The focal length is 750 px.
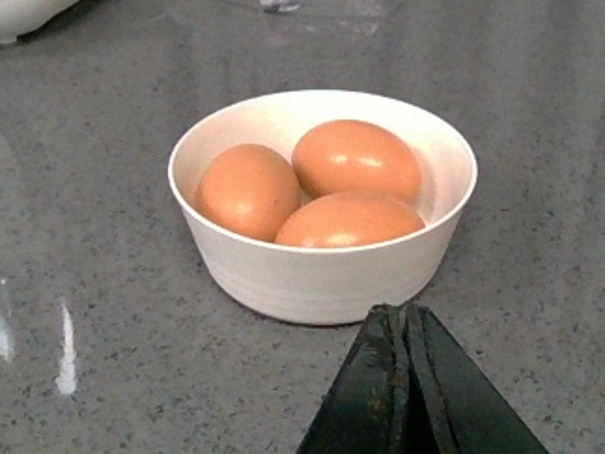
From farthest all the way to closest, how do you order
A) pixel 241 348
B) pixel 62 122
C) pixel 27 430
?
pixel 62 122, pixel 241 348, pixel 27 430

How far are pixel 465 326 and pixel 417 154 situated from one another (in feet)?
0.263

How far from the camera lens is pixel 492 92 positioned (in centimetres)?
44.9

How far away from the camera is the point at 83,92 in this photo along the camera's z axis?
453 millimetres

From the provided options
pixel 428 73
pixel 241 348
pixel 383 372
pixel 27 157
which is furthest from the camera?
pixel 428 73

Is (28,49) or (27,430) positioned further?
(28,49)

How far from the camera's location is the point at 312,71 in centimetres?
47.9

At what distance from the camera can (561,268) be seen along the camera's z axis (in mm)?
310

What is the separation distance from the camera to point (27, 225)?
0.341 m

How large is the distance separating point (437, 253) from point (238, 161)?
8.7 centimetres

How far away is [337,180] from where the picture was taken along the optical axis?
312mm

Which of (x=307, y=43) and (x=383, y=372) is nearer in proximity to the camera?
(x=383, y=372)

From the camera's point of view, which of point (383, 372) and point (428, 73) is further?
point (428, 73)

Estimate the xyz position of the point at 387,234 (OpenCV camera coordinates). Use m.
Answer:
(0.030, 0.002, 0.263)

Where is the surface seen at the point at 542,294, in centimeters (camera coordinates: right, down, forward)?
(9.5, 2.6, 29.6)

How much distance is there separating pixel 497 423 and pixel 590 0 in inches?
23.48

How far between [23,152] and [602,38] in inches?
15.79

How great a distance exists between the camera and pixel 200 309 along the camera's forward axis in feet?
0.961

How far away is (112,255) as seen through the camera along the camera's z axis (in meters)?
0.321

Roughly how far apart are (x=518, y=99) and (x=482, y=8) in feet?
0.554

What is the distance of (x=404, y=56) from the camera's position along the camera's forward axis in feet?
1.635

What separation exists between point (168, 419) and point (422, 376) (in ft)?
0.594

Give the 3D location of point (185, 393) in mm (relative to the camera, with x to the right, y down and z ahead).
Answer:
(-39, 56, 258)
